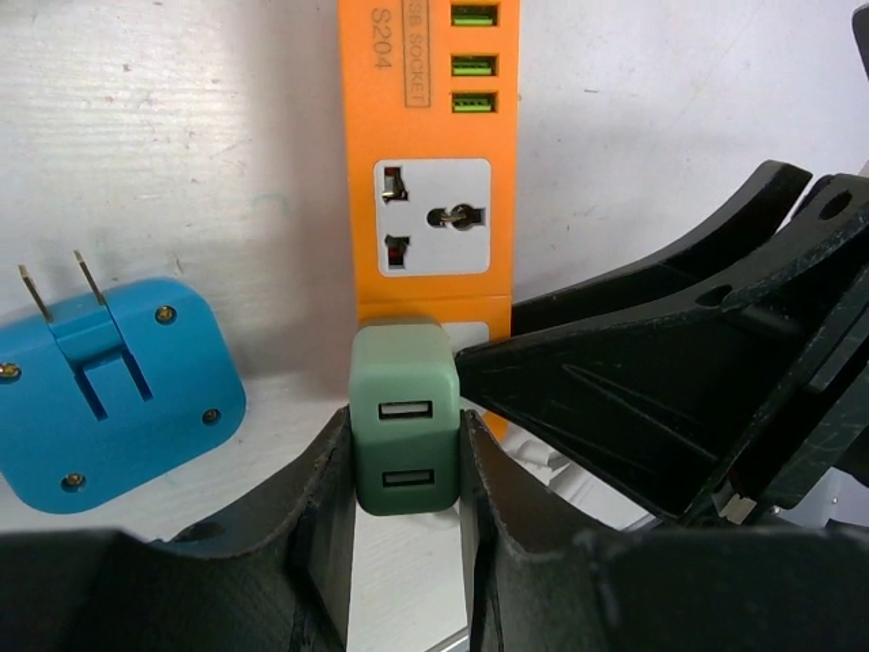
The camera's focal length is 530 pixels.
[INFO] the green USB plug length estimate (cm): 4.9
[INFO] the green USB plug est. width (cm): 2.5
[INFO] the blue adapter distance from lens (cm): 14.9
